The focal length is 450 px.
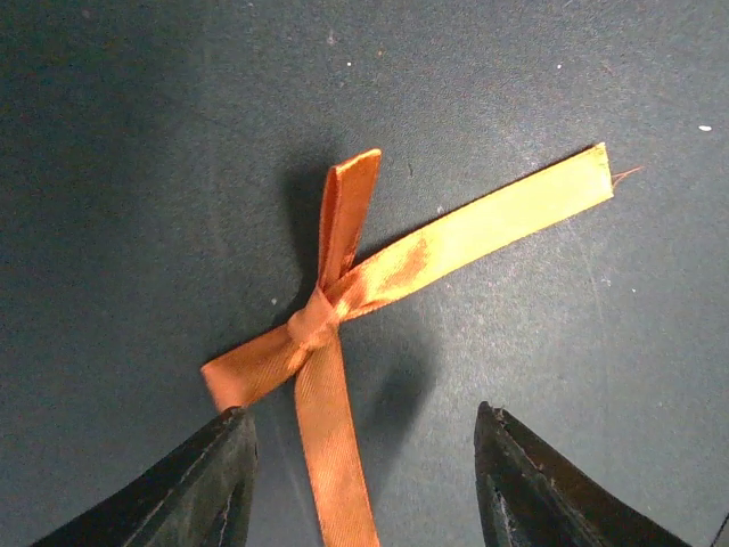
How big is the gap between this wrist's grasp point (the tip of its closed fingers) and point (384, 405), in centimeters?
1.9

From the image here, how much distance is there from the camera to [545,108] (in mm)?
106

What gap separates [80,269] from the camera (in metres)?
0.10

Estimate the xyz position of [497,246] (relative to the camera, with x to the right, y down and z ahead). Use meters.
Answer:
(0.032, -0.007, 0.110)

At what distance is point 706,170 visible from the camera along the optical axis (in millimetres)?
114

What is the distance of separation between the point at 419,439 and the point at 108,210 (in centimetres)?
9.3

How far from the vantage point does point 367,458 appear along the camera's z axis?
11.6cm

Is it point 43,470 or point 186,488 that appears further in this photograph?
point 43,470

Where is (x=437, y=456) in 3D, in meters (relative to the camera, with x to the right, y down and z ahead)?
(0.019, 0.048, 0.119)

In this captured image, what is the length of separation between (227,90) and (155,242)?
0.121 feet

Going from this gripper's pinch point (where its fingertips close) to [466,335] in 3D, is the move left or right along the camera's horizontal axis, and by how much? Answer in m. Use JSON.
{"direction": "right", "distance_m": 0.025}

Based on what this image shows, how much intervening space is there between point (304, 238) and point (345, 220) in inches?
0.55

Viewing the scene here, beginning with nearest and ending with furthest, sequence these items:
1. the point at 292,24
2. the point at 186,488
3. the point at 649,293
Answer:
the point at 186,488
the point at 292,24
the point at 649,293

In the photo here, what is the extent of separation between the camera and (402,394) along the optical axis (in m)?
0.11

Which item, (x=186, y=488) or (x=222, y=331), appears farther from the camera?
(x=222, y=331)

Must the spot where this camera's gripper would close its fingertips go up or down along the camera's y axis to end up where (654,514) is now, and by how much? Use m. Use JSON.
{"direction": "down", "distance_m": 0.038}

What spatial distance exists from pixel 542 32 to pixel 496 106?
0.02 m

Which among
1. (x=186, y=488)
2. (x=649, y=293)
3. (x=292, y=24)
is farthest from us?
(x=649, y=293)

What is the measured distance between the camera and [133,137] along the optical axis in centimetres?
9.6

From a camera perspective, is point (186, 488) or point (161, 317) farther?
point (161, 317)

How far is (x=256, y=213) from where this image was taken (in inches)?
4.01

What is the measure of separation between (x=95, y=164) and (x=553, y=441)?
0.13 meters

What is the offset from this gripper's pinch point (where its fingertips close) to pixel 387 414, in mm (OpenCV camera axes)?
(5, 2, 19)

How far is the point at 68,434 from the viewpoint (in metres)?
0.10

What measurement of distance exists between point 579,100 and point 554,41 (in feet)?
0.05

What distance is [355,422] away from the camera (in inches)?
4.48

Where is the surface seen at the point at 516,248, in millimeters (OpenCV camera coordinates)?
(37, -7, 111)
